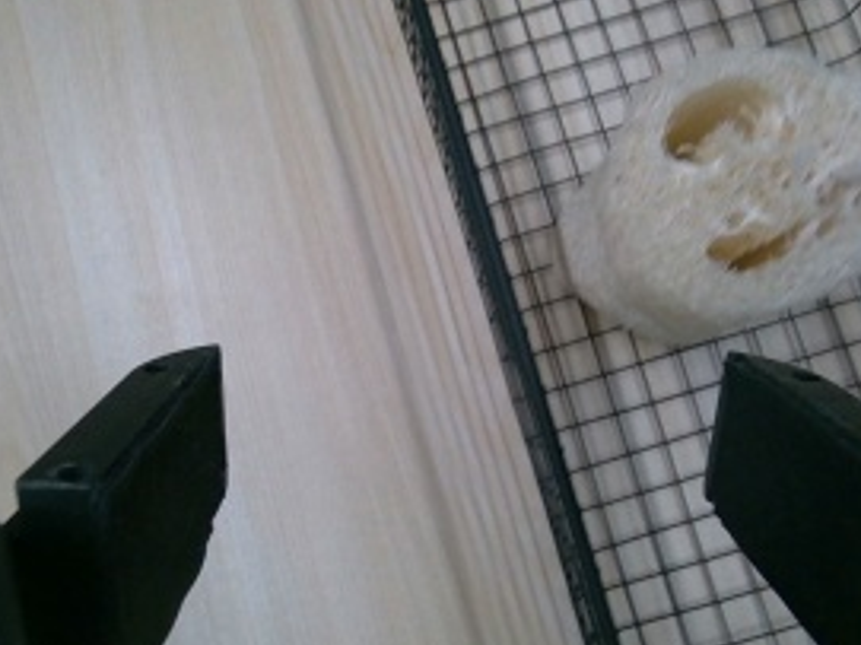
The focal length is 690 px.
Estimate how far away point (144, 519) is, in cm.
7.2
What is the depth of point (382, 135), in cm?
24.3
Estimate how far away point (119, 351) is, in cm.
24.0
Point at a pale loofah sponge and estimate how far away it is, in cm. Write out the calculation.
Pixel: (729, 214)
Endpoints: (626, 117), (836, 281)
Size in the image = √((836 − 626)² + (281 − 117)²) = 266 px
Physical size ≈ 5.7 cm
Distance = focal length × physical size ÷ size in the image = 690 × 5.7 ÷ 266 = 14.8 cm
